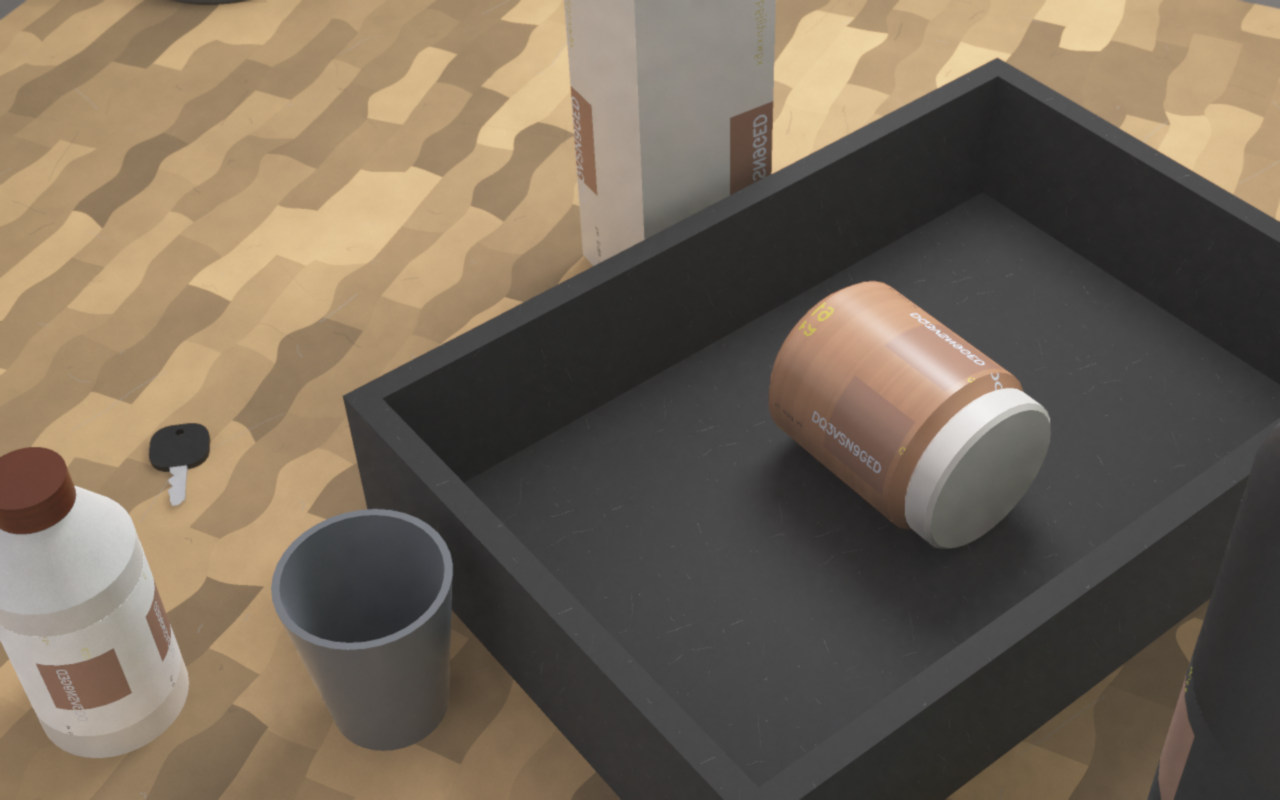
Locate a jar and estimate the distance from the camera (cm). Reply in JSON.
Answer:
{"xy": [908, 414], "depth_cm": 68.5}

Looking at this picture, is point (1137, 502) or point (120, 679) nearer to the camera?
point (120, 679)

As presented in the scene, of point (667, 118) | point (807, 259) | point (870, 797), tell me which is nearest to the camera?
point (870, 797)

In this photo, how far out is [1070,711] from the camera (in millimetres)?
670

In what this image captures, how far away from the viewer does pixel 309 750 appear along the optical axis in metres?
0.669

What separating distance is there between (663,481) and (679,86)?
0.174 m

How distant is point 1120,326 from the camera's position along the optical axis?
822mm

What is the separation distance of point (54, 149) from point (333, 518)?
16.45 inches

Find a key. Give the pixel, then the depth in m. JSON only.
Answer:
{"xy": [179, 455], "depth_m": 0.782}

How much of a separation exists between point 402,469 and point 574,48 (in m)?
0.224

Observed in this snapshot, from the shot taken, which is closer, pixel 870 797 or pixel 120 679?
pixel 870 797

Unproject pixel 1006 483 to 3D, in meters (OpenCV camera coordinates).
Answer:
(0.152, 0.035, 0.711)

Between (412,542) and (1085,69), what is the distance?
531 millimetres

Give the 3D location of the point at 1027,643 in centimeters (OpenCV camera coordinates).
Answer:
(13.7, 8.6, 60.9)

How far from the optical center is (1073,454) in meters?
0.763

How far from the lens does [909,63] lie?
991mm

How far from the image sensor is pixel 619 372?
0.790 m

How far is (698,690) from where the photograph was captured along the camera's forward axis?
679 mm

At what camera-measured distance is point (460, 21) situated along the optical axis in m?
1.040
